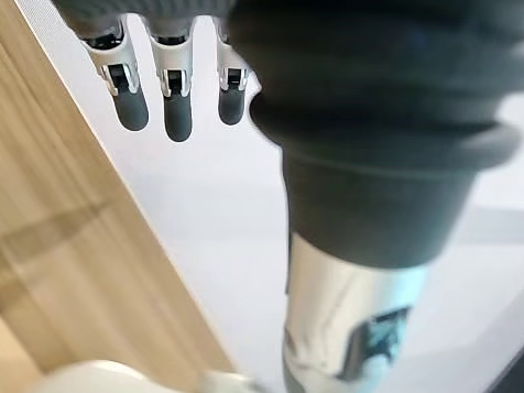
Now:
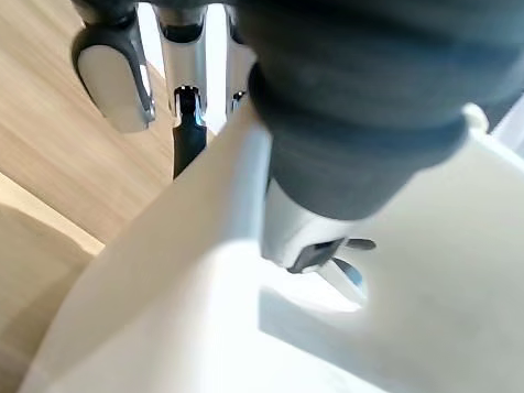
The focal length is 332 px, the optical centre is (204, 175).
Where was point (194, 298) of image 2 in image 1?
out of view
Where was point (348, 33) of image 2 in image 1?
on the gripper
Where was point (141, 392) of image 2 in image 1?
out of view
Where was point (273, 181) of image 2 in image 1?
on the gripper
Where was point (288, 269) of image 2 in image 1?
on the gripper
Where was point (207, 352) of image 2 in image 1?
out of view
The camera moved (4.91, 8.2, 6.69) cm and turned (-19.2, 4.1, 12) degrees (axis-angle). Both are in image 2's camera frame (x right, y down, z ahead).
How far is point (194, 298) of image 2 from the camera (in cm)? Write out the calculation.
Match in image 1: out of view, so can't triangulate
Depth by eye ≈ 5.7 cm
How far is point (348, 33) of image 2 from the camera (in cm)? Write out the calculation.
Match in image 1: it moves with the camera, so can't triangulate
Depth by eye ≈ 5.2 cm
